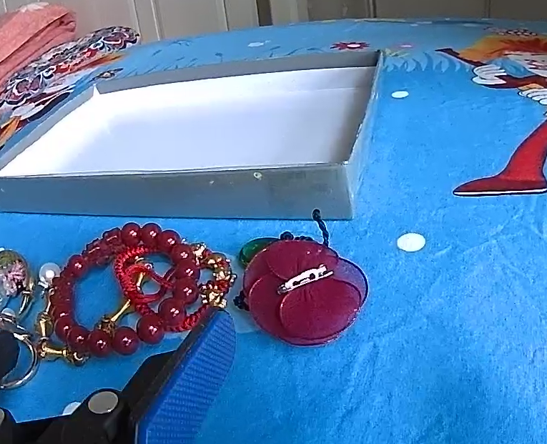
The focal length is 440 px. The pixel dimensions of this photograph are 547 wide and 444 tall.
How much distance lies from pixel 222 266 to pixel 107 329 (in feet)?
0.198

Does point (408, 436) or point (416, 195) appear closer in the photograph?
point (408, 436)

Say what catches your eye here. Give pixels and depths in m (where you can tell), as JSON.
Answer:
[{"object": "shallow grey box", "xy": [176, 188], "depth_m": 0.229}, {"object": "cloth-covered table", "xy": [534, 295], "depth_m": 0.150}, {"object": "red flower brooch", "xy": [305, 292], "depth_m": 0.155}, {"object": "dark red bead bracelet", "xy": [134, 295]}]

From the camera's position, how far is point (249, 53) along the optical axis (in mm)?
485

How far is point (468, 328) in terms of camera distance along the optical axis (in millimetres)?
148

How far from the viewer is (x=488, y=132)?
0.254 m

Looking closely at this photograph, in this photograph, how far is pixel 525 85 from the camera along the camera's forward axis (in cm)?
30.1

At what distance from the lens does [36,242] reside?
0.866ft

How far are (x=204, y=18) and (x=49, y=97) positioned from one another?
581 mm

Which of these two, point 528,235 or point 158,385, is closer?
point 158,385

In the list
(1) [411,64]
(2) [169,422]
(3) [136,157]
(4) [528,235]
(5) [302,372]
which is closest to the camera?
(2) [169,422]

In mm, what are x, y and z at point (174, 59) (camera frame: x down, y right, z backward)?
(-200, -135, -529)

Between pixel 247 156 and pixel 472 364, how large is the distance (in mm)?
188

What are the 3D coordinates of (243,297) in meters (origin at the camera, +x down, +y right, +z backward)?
(0.031, -0.013, -0.182)

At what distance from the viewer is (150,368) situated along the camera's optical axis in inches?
3.60

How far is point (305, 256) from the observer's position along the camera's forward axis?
0.170m

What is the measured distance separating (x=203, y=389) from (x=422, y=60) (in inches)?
14.64

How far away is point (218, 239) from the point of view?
0.224m
